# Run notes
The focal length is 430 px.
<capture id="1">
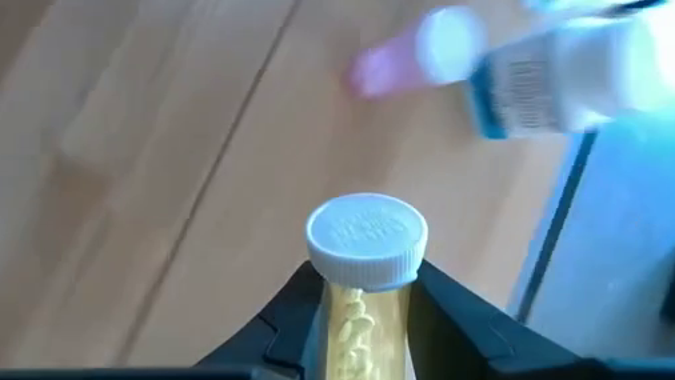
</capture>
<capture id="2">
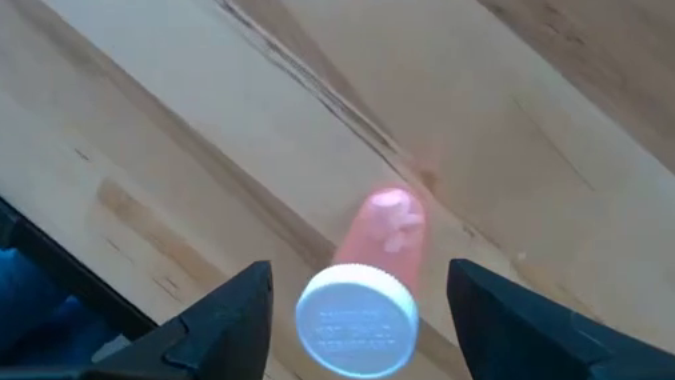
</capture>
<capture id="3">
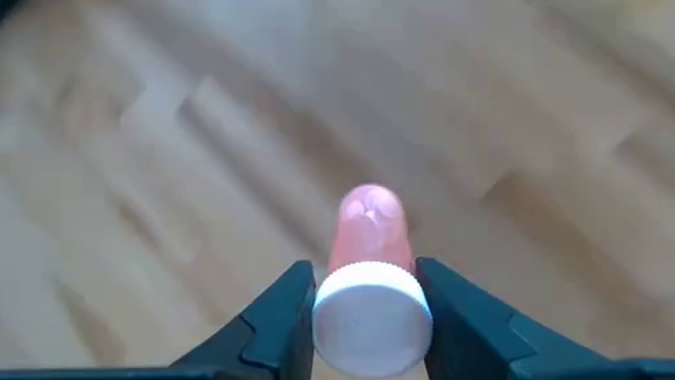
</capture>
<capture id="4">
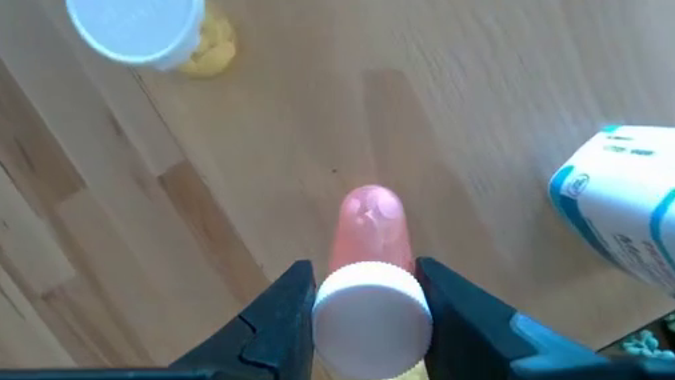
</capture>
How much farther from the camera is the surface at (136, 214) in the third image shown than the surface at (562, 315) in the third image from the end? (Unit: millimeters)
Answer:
313
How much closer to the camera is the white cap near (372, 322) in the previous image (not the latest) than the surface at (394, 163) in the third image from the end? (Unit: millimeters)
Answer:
58
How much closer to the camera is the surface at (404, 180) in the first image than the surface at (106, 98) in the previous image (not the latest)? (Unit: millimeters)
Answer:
179
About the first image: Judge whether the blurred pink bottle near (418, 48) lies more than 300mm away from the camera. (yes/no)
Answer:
No
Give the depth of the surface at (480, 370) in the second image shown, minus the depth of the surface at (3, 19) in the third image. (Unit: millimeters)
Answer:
-344
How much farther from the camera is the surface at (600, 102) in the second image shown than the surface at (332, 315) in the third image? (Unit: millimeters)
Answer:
37
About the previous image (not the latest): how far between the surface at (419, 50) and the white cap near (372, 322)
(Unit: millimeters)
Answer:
313
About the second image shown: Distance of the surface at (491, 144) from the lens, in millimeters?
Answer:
133
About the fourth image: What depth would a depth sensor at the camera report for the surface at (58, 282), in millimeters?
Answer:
304
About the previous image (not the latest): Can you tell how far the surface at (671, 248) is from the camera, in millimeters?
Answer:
315
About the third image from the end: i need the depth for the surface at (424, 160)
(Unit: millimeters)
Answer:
139
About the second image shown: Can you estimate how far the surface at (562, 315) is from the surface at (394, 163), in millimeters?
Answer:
77
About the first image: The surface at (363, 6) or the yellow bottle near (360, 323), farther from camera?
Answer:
surface at (363, 6)
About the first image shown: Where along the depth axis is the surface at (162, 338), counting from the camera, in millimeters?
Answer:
175
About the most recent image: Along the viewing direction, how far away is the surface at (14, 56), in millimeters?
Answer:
275
